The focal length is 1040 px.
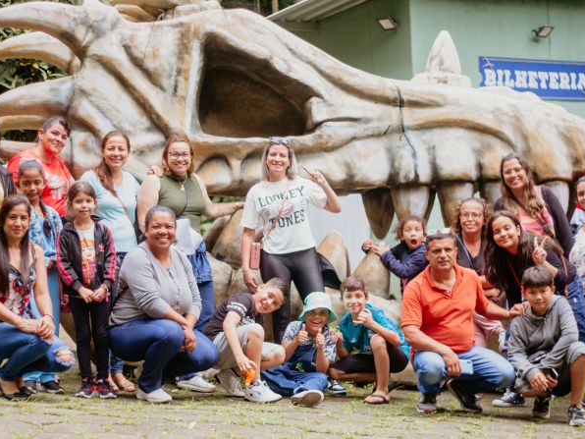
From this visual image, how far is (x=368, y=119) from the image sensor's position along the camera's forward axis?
818 cm

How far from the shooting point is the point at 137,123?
303 inches

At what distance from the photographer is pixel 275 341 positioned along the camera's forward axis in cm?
706

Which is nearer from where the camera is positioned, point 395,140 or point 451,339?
point 451,339

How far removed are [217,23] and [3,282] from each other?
2914 mm

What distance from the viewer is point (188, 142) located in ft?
22.7

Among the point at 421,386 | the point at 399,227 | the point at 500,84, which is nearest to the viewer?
the point at 421,386

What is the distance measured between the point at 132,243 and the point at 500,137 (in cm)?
323

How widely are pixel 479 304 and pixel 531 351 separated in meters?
0.45

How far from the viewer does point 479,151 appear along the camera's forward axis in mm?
8262

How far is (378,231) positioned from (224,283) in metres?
1.58

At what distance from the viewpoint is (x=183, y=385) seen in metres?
6.78

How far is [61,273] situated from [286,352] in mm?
1521

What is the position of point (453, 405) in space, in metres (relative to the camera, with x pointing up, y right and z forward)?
(-1.18, 1.03, 6.62)

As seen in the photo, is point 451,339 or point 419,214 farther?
point 419,214

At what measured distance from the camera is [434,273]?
6.40 meters

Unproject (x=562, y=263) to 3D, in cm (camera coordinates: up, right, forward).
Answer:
(-28, 172, 661)

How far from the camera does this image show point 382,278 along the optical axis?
8.22m

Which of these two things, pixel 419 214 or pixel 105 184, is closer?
pixel 105 184

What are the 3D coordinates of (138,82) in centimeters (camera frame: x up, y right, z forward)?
(101, -114, 773)

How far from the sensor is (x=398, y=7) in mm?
13504

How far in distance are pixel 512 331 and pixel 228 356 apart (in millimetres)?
1788

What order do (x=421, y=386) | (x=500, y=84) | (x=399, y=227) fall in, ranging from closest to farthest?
(x=421, y=386)
(x=399, y=227)
(x=500, y=84)
